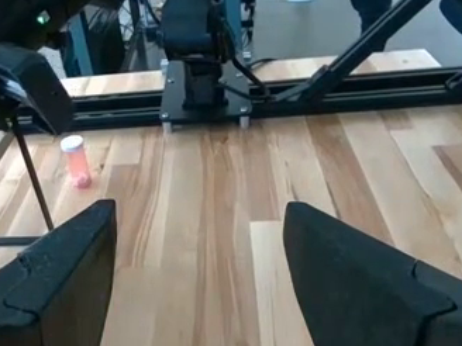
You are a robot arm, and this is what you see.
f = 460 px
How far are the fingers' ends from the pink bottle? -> ~443 millimetres
